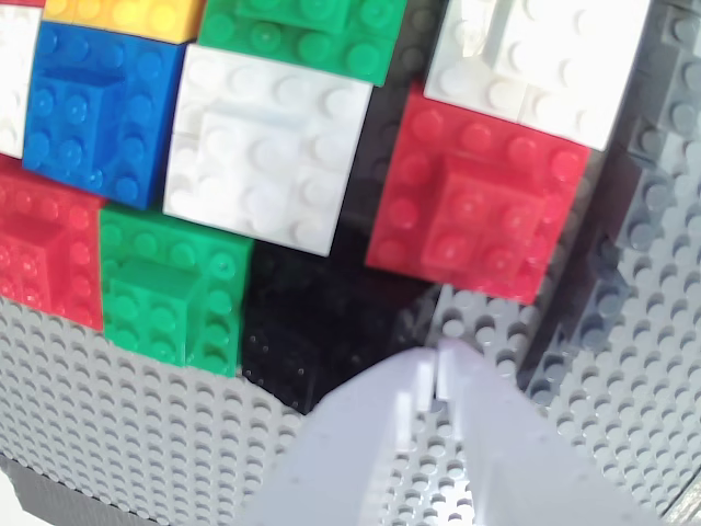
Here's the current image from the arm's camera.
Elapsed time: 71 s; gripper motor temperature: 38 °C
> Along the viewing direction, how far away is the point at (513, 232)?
Around 9.1 centimetres.
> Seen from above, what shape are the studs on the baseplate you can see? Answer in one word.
Round
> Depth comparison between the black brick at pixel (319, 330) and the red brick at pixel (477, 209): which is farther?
The black brick is farther.
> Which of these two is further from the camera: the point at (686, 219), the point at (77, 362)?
I think the point at (77, 362).
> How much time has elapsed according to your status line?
The elapsed time is 71 s.
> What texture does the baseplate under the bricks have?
It is covered in rows of small raised round studs.
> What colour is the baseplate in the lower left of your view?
The baseplate there is grey.
